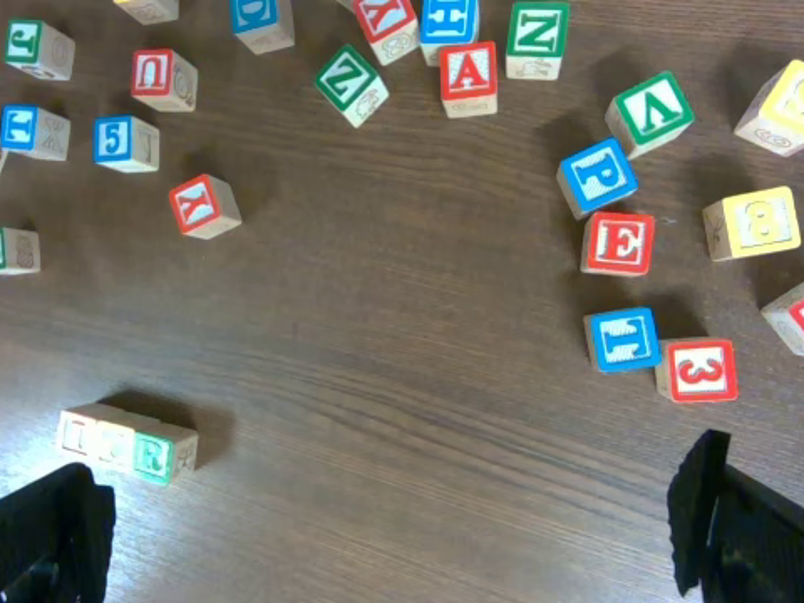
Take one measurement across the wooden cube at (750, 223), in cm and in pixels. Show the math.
Real size ~ 2.9 cm
Edges: (745, 195), (757, 253)
Apparent size = sqrt((757 - 745)**2 + (253 - 195)**2) = 59 px
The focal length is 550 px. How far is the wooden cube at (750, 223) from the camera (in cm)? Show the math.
Depth = focal length * real size / apparent size = 550 * 2.9 / 59 = 27.0 cm
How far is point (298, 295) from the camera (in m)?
0.358
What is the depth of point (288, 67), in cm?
36.0
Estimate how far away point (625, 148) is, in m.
0.297
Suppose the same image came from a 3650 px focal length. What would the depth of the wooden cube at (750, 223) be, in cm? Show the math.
Depth = focal length * real size / apparent size = 3650 * 2.9 / 59 = 179.4 cm
